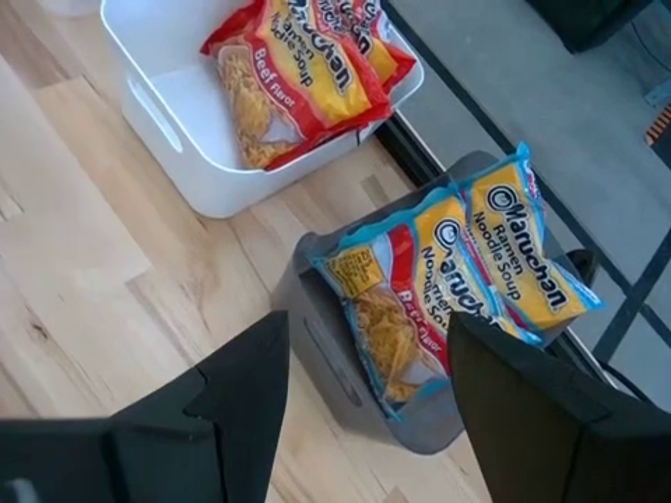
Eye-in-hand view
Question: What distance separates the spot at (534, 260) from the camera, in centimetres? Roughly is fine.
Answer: roughly 31 centimetres

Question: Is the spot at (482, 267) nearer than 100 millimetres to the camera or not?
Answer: nope

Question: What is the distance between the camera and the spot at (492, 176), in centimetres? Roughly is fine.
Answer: roughly 34 centimetres

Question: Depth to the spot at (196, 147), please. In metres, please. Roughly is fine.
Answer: roughly 0.25 metres

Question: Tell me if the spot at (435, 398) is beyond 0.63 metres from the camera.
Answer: nope

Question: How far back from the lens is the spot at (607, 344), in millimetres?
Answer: roughly 1551 millimetres

